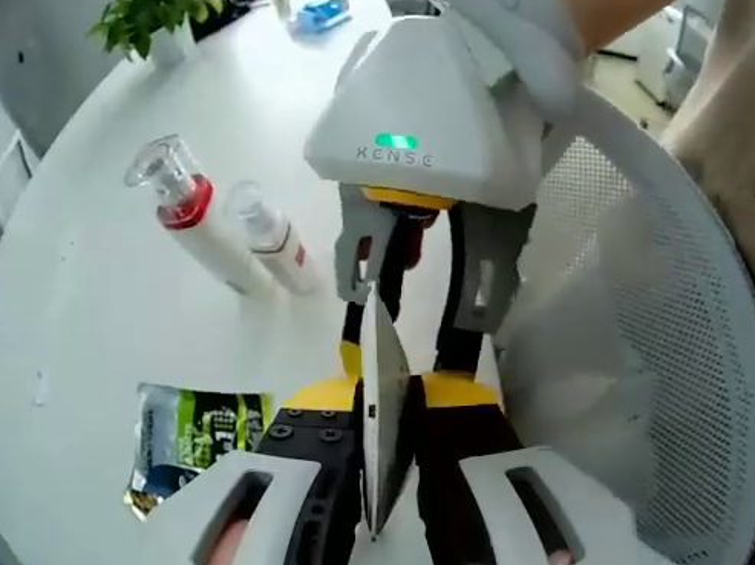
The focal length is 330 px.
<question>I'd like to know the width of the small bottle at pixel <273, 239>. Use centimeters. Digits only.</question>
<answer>3.1</answer>
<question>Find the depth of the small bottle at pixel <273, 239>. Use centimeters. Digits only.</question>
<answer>20.5</answer>
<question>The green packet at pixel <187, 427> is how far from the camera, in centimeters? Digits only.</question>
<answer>21.4</answer>
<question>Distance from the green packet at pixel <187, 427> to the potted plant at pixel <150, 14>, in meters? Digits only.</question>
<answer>0.865</answer>
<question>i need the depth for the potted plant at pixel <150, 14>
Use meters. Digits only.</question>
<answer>0.505</answer>
